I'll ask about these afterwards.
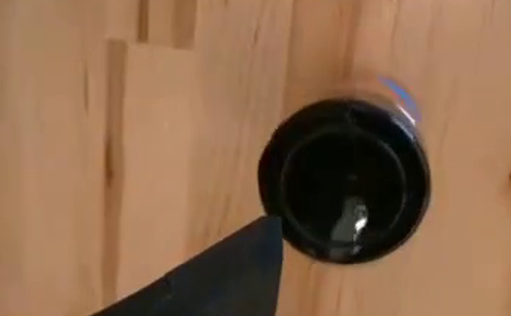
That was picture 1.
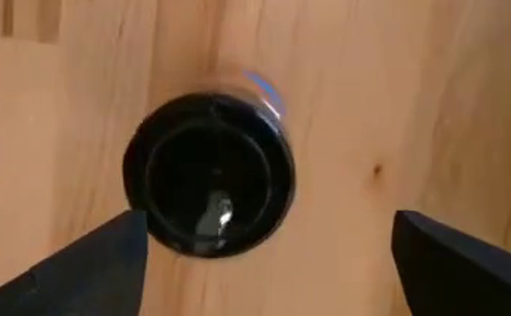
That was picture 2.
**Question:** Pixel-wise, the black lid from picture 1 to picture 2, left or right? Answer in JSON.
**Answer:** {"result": "left"}

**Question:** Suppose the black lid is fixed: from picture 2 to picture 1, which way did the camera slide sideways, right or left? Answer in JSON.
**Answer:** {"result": "left"}

